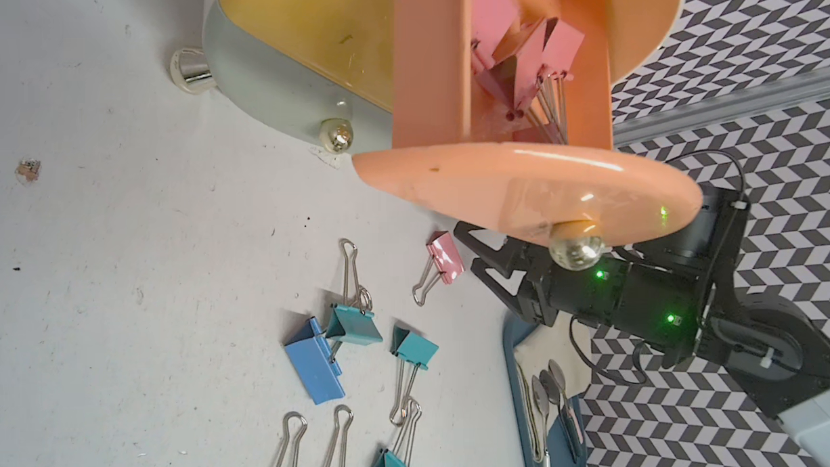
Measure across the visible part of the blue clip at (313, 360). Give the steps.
True size ≈ 5.6 cm
Edges: (299, 331), (333, 399)
Size in the image = √((333 - 299)² + (399 - 331)²) = 76 px
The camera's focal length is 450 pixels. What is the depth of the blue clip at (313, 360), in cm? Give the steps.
Distance from the camera = focal length · true size / size in the image = 450 · 5.6 / 76 = 33.2 cm
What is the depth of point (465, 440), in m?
0.505
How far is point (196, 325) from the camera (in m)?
0.277
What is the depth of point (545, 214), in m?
0.181
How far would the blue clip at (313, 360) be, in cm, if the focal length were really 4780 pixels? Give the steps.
Distance from the camera = focal length · true size / size in the image = 4780 · 5.6 / 76 = 352.2 cm
